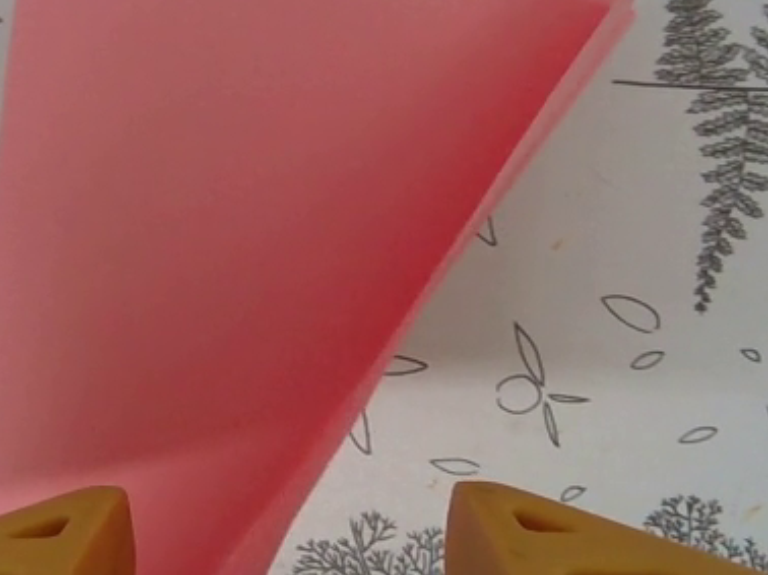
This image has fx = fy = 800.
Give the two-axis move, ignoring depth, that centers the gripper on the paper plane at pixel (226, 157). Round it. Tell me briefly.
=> Just 1 centimeter to the left and 3 centimeters up.
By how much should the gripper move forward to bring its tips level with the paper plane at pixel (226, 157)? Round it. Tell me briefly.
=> 3 centimeters in the pointing direction.
